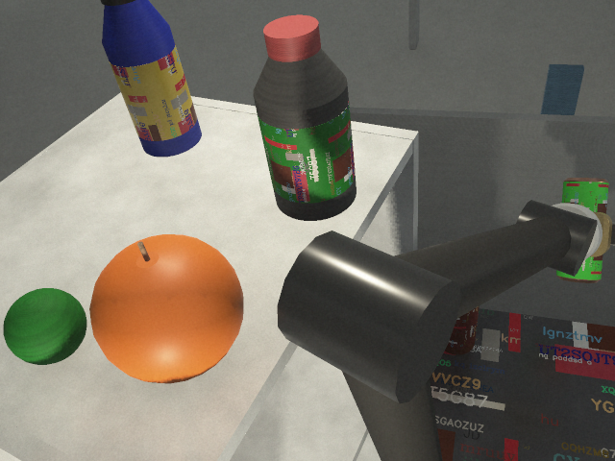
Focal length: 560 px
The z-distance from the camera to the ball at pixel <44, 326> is 27.4 centimetres.
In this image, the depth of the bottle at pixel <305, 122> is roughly 30.7 centimetres.
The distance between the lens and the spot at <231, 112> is 47.2 centimetres.
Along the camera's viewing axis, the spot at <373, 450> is 69.3 centimetres out.
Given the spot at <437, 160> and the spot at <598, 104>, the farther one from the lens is the spot at <598, 104>.
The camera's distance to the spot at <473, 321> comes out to 74.7 centimetres.
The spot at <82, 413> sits 27.3 centimetres from the camera.
